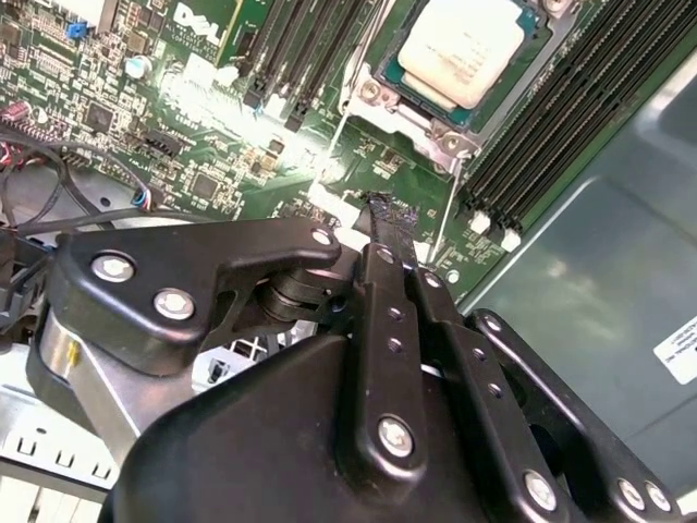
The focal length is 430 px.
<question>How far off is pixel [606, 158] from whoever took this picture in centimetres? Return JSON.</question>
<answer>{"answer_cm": 21}</answer>
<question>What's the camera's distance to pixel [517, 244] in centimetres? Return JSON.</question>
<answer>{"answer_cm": 22}</answer>
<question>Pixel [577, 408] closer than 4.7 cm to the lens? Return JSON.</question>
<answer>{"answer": false}</answer>
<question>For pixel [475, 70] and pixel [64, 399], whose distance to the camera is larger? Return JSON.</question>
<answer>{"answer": "pixel [475, 70]"}</answer>
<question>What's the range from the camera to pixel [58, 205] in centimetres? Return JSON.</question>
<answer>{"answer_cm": 23}</answer>
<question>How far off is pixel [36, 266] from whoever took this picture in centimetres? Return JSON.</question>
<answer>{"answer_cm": 19}</answer>
